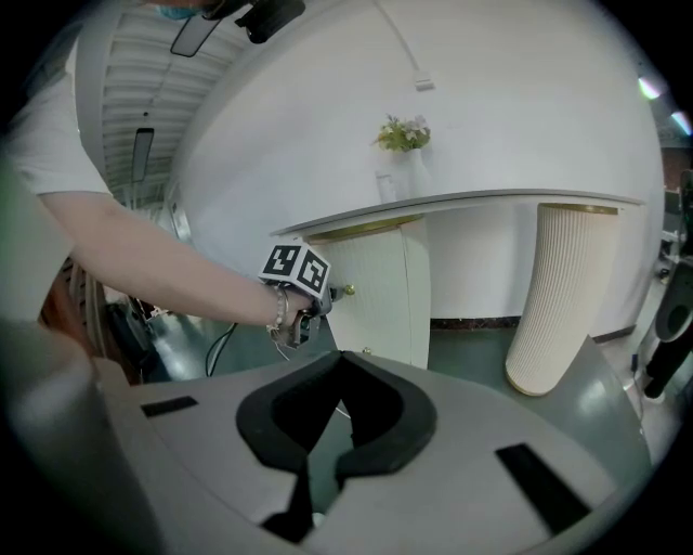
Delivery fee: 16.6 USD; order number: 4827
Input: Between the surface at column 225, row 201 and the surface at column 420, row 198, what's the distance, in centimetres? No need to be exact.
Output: 175
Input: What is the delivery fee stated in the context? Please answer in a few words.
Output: 16.6 USD
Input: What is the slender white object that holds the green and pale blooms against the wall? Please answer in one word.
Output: Vase
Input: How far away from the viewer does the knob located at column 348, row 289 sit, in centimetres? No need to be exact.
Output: 41
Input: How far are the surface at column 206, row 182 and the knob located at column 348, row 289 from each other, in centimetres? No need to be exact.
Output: 209
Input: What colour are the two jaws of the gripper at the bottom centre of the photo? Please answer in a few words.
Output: The jaws are black.
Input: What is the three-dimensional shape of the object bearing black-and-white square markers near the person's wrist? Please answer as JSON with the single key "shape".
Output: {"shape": "cube"}
